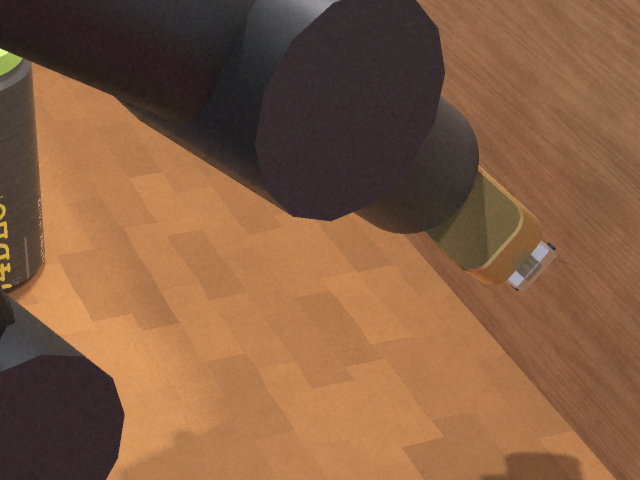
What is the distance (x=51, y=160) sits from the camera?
1.282m

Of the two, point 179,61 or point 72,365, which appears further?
point 72,365

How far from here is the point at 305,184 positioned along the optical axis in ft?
2.279

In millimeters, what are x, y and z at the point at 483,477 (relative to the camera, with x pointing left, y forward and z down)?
(-84, 994, 122)

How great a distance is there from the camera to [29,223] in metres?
1.129

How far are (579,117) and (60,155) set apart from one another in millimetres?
447

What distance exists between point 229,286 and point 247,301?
0.065 ft

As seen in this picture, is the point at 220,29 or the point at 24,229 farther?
the point at 24,229

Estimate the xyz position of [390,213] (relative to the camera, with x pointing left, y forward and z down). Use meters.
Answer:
(-0.030, 0.814, -0.011)

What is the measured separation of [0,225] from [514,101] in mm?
307

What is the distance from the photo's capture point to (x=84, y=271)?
45.75 inches

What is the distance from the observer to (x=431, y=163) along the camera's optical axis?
2.615 feet

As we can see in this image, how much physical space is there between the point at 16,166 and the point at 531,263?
36.9 cm

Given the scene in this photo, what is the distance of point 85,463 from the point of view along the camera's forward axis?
758 mm

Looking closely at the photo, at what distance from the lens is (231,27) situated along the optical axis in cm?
67.4

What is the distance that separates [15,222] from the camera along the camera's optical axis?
111.8cm

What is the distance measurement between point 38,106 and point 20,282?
0.242 m

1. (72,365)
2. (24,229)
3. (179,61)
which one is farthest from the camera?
(24,229)

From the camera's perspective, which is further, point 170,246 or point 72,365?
point 170,246

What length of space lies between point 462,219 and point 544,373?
23.4 cm

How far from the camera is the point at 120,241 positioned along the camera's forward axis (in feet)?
3.913

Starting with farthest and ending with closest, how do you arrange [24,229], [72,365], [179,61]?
[24,229], [72,365], [179,61]

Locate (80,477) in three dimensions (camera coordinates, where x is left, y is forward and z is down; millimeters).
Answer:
(94, 759, 93)
